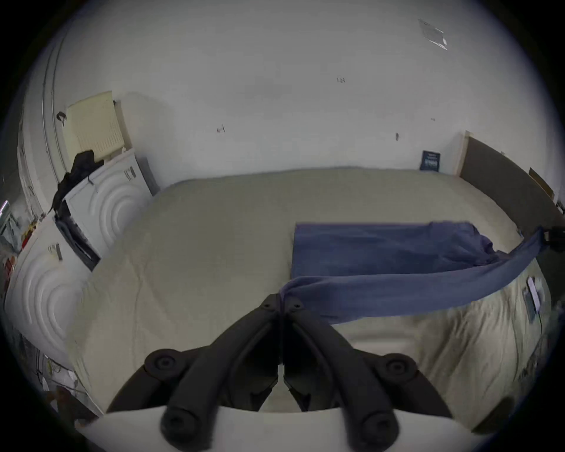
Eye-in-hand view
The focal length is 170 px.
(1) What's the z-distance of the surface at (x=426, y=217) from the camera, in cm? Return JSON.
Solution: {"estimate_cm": 43.1}
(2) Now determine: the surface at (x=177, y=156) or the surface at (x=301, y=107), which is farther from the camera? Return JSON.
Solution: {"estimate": "surface at (x=177, y=156)"}
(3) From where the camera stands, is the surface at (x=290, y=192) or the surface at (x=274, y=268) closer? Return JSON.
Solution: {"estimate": "surface at (x=274, y=268)"}
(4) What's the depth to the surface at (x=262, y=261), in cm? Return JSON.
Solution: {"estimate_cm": 37.6}
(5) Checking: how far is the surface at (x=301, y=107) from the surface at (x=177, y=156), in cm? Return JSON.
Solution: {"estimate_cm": 78.2}
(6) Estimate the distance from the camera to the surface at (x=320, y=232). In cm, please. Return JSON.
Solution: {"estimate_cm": 41.6}
